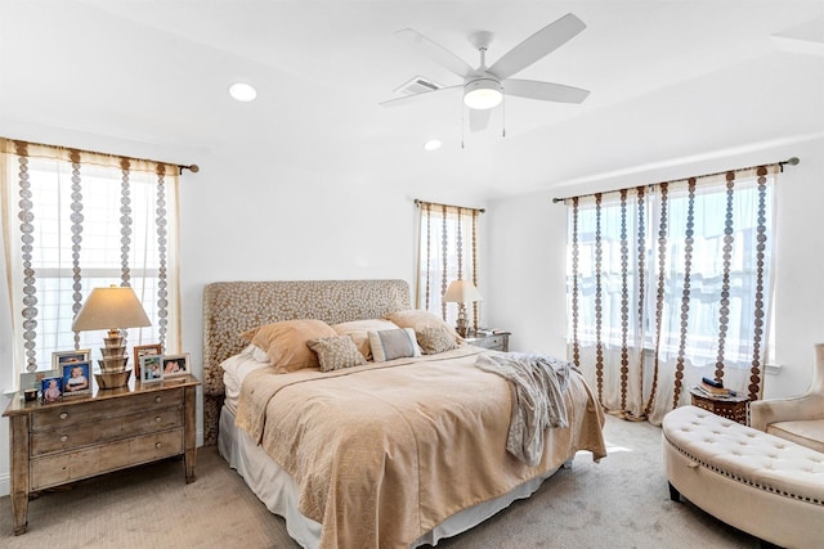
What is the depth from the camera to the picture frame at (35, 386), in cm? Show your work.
Edges: (19, 377), (60, 377)
Physical span parallel to the image plane ≈ 24.4 cm
Span in pixels = 60 − 19 = 41 px
Focal length ≈ 390 px
Distance = focal length × physical span ÷ span in pixels = 390 × 24.4 ÷ 41 = 232.1 cm
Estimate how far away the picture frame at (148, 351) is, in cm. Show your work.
Edges: (139, 345), (139, 380)
Physical span parallel to the image plane ≈ 26.3 cm
Span in pixels = 380 − 345 = 35 px
Distance = focal length × physical span ÷ span in pixels = 390 × 26.3 ÷ 35 = 293.1 cm
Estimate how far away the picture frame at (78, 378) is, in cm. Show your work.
Edges: (76, 362), (76, 395)
Physical span parallel to the image plane ≈ 20.9 cm
Span in pixels = 395 − 362 = 33 px
Distance = focal length × physical span ÷ span in pixels = 390 × 20.9 ÷ 33 = 247.0 cm
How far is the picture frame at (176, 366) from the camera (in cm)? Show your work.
Edges: (162, 365), (190, 365)
Physical span parallel to the image plane ≈ 20.2 cm
Span in pixels = 190 − 162 = 28 px
Distance = focal length × physical span ÷ span in pixels = 390 × 20.2 ÷ 28 = 281.4 cm
